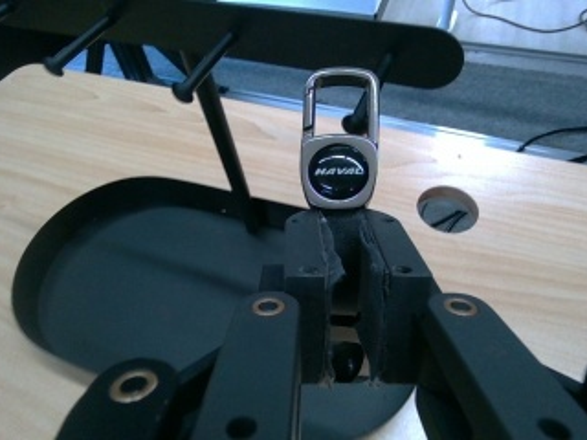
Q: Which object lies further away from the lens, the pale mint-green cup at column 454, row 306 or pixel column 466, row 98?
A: not in frame
Q: Pixel column 310, row 349 — depth, in centimetres? Leave out the unit.
A: 8.1
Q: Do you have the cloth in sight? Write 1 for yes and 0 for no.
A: 0
Q: How far apart are pixel column 186, row 270 and the black peg rack at column 230, row 28 in real space, point to point, in centimetres? Leave out the unit.
A: 20.0
